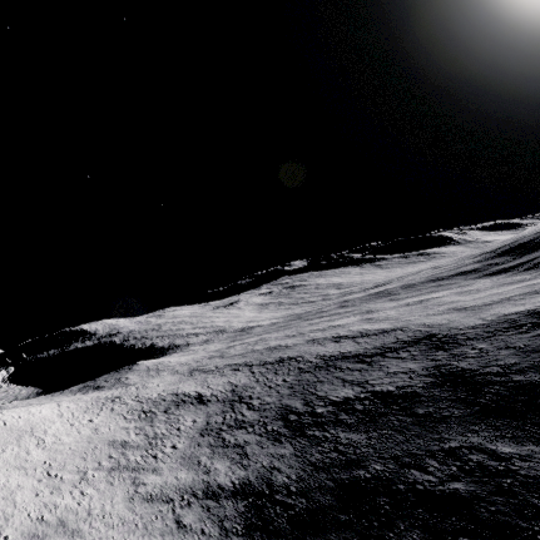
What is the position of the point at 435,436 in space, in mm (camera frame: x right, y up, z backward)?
(16577, -17125, -45627)

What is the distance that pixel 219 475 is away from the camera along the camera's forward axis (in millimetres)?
48457

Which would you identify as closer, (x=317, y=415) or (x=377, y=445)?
(x=377, y=445)

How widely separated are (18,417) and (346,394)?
53238 millimetres

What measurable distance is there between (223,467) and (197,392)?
28.9m

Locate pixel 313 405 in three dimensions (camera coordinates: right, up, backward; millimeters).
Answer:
(5793, -19654, -61580)

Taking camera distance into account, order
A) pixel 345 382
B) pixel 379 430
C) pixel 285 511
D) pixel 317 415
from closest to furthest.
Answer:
1. pixel 285 511
2. pixel 379 430
3. pixel 317 415
4. pixel 345 382

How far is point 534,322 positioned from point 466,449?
33.7m

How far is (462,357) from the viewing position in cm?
6256

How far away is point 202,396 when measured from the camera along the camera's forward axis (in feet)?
246

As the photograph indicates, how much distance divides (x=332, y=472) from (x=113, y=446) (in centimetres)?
3177

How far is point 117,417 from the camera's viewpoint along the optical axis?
68351 mm

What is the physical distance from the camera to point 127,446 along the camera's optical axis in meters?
57.4

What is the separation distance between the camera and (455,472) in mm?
39326

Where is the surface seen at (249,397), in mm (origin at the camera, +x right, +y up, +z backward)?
(-3988, -21613, -70022)

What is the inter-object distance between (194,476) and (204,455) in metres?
4.52

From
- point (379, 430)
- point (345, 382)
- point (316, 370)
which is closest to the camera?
point (379, 430)

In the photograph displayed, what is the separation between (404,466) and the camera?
139 feet

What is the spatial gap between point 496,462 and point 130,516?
35.0 metres

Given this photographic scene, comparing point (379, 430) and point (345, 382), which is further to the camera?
point (345, 382)

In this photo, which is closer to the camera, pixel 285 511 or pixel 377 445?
pixel 285 511

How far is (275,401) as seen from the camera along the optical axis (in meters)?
66.2

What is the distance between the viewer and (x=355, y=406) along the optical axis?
190 feet
